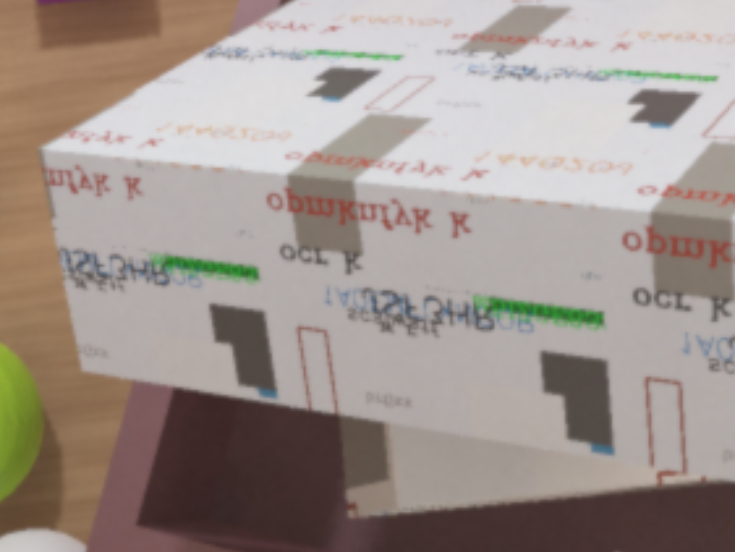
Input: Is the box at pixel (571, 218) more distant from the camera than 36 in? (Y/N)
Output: N
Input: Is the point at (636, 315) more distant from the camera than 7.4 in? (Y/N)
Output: Y
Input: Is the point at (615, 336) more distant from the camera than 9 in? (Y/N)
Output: Y
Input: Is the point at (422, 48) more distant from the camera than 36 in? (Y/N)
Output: N
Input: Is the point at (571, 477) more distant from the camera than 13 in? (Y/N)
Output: Y
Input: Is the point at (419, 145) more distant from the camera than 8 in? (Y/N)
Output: Y
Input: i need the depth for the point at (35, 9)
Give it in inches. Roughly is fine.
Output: approximately 27 in
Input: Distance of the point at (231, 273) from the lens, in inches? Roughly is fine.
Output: approximately 17 in
